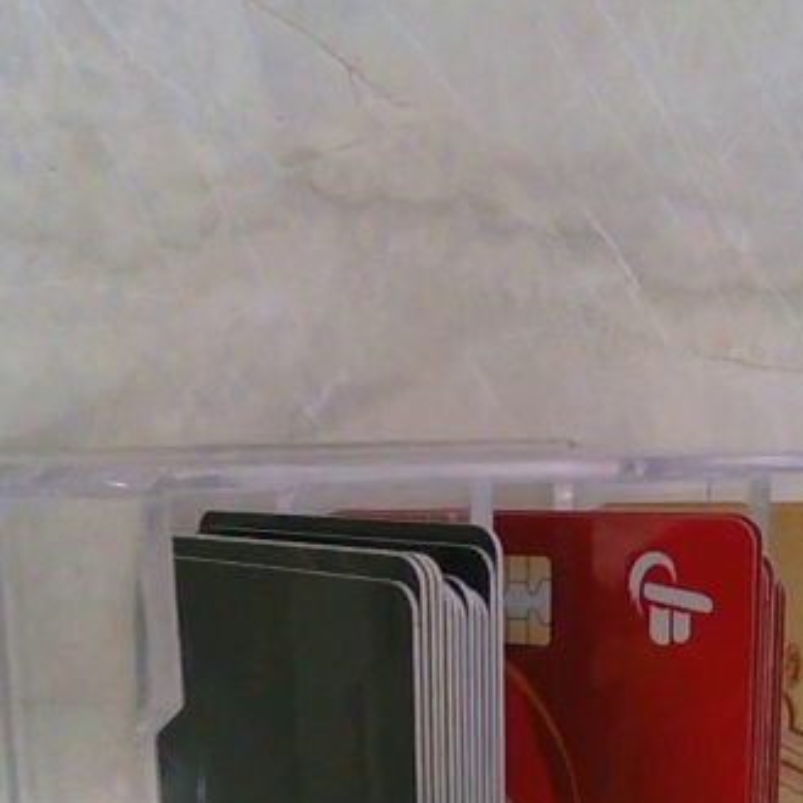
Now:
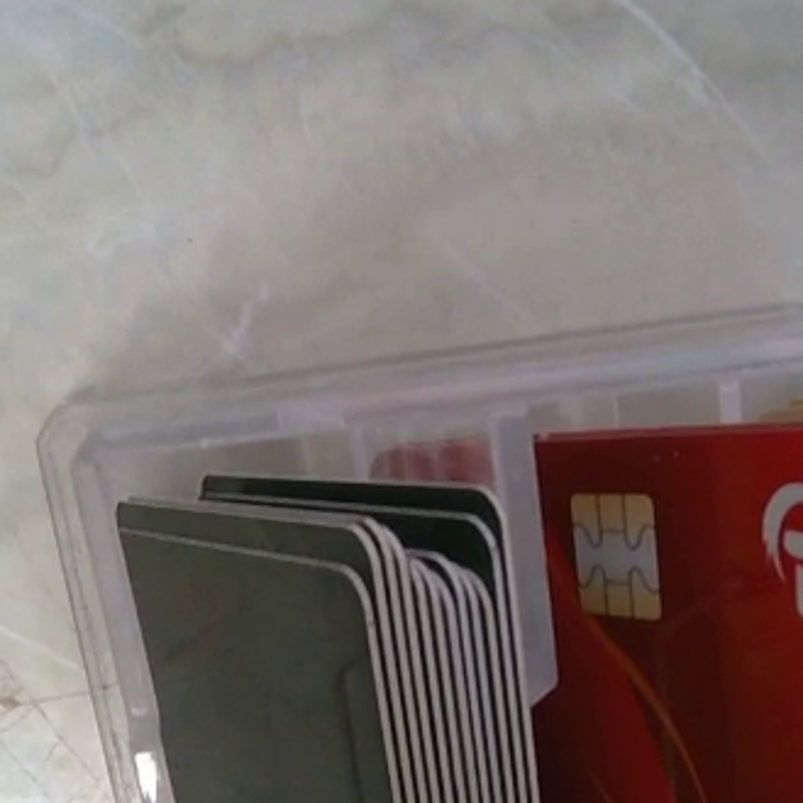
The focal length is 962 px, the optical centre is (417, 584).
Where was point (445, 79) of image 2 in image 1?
[487, 251]
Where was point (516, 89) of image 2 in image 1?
[530, 268]
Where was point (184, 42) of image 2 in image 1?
[314, 179]
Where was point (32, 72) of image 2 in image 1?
[194, 170]
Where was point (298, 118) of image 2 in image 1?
[386, 254]
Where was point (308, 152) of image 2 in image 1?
[390, 280]
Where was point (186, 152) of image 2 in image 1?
[302, 259]
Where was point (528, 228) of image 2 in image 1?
[527, 365]
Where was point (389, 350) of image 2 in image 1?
[425, 435]
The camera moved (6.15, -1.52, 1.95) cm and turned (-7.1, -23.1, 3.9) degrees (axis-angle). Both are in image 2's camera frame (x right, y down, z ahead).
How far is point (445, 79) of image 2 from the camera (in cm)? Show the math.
Same point in image 1: (487, 251)
Lens distortion: small
Without the rotation = (487, 251) rotated by (7.1, 23.1, -3.9) degrees = (897, 39)
Parallax in x = 897 − 445 = 452 px
Pixels from centre = 897 − 417 = 480 px
Depth = (focal length × move right − pixels from centre × move ahead) / parallax = (962 × 6.15 − 480 × 1.95) / 452 = (5916.3 − 936) / 452 = 4980.3 / 452 = 11.0 cm
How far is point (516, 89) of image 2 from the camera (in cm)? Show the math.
Same point in image 1: (530, 268)
Lens distortion: small
Without the rotation = (530, 268) rotated by (7.1, 23.1, -3.9) degrees = (955, 47)
Parallax in x = 955 − 516 = 439 px
Pixels from centre = 955 − 417 = 538 px
Depth = (focal length × move right − pixels from centre × move ahead) / parallax = (962 × 6.15 − 538 × 1.95) / 439 = (5916.3 − 1049.1) / 439 = 4867.2 / 439 = 11.1 cm
